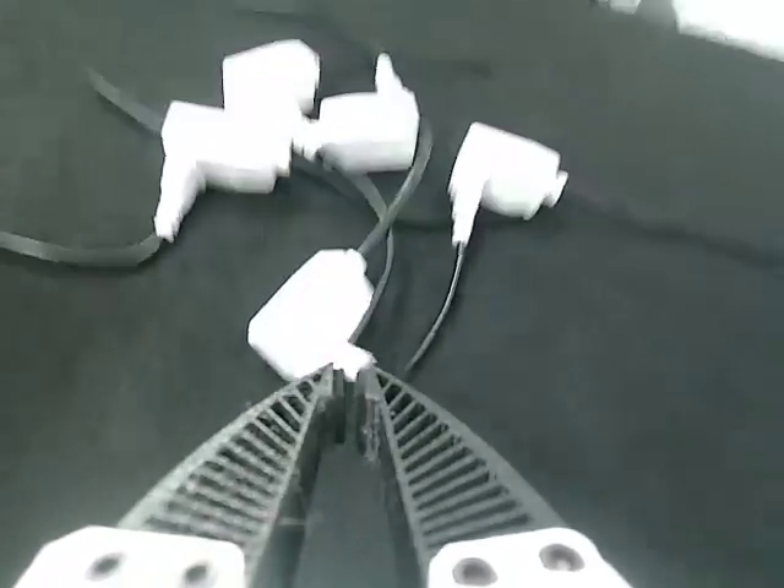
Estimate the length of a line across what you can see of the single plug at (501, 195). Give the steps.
True size ≈ 4.7 cm
Opposite edges: (450, 178), (540, 208)
Apparent size = √((540 − 450)² + (208 − 178)²) = 95 px
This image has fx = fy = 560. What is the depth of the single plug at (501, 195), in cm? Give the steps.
Distance = focal length × true size / apparent size = 560 × 4.7 / 95 = 27.7 cm
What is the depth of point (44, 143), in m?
0.263
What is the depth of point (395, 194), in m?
0.277
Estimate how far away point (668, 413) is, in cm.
24.3
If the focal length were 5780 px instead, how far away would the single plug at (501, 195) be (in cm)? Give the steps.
Distance = focal length × true size / apparent size = 5780 × 4.7 / 95 = 286.0 cm
